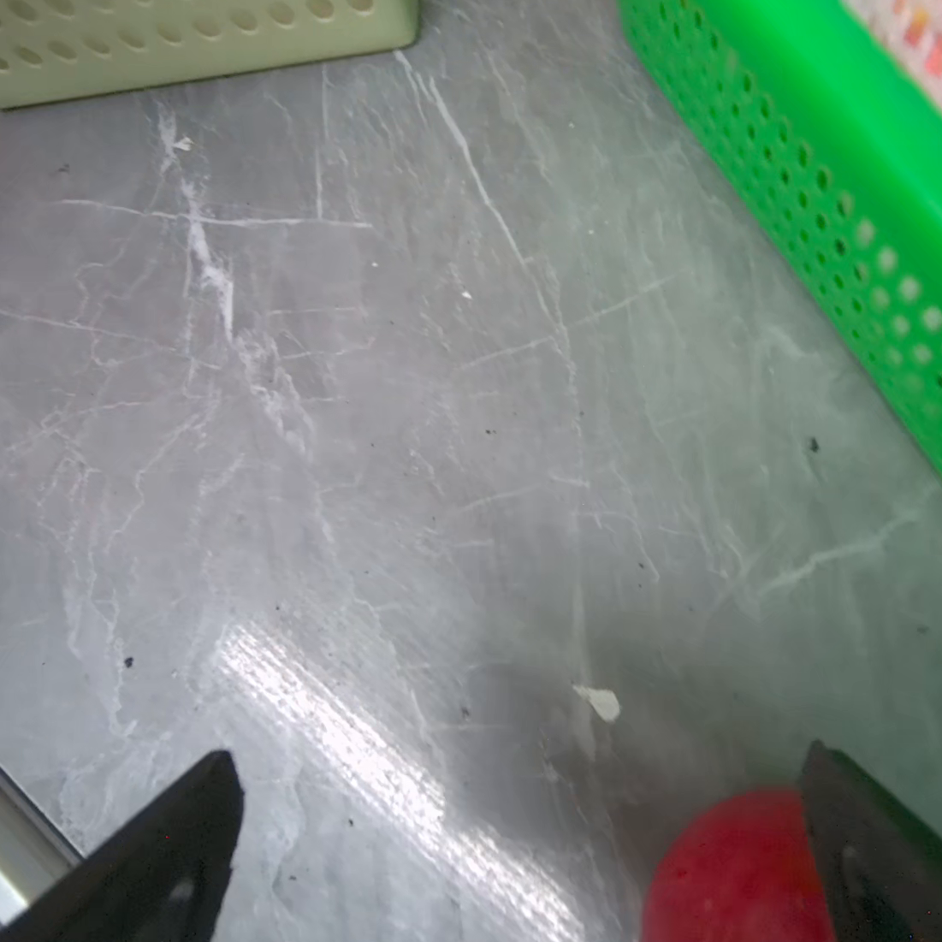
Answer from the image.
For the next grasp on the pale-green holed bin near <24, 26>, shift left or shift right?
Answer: Left
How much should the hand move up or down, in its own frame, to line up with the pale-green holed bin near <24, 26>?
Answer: 12.4 cm up
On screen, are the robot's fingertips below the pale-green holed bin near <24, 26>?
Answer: Yes
